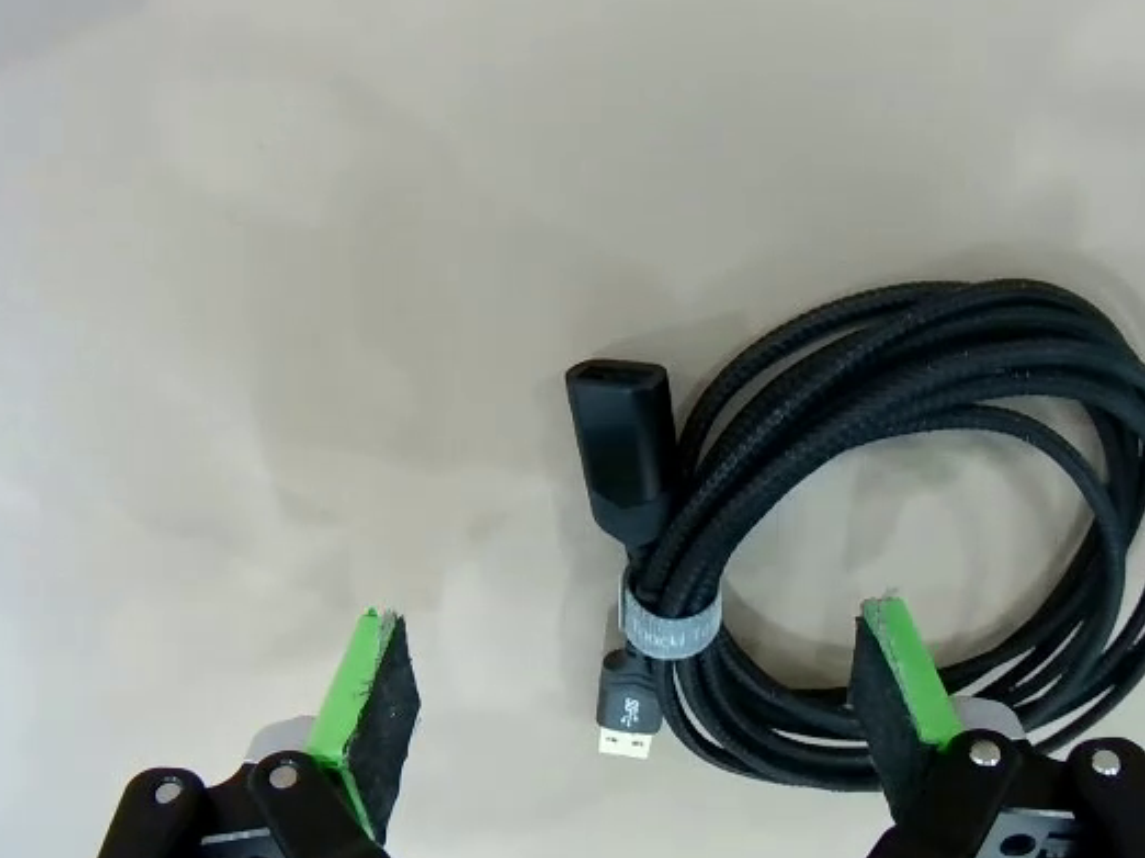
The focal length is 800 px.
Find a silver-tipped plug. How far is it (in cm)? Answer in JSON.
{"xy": [626, 720], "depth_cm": 16.5}
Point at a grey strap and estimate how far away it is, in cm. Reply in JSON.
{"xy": [663, 626], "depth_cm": 14.2}
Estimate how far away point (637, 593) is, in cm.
14.4
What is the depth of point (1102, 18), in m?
0.12
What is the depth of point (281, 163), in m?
0.12
